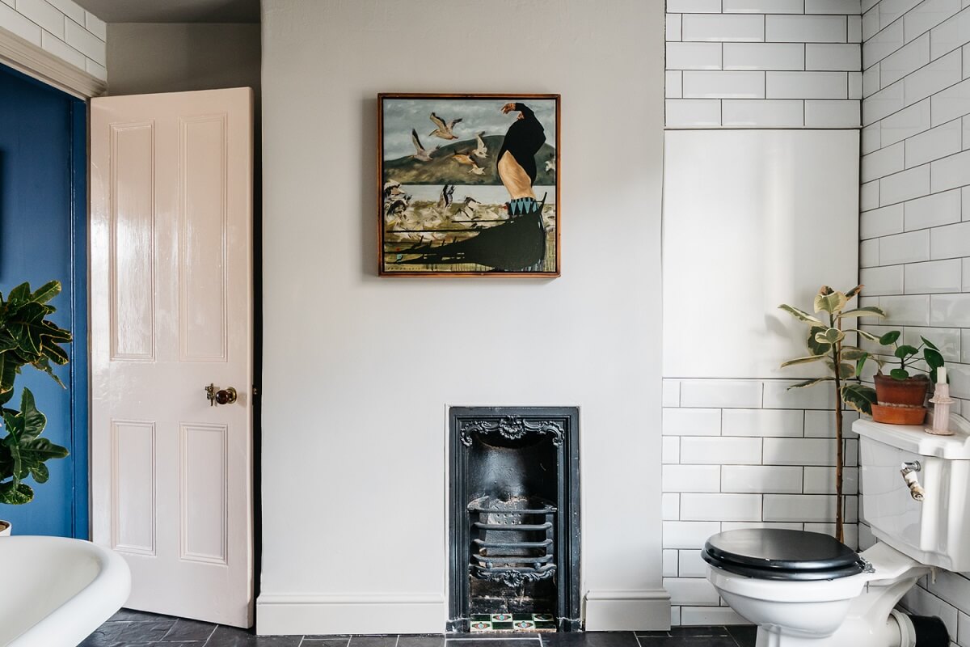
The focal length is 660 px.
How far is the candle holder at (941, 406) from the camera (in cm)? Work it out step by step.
Endpoints: (940, 383), (939, 435)
Physical span ≈ 15.1 cm
Span in the image = √((940 - 939)² + (435 - 383)²) = 52 px
Distance = focal length · physical span / span in the image = 660 · 15.1 / 52 = 191.7 cm
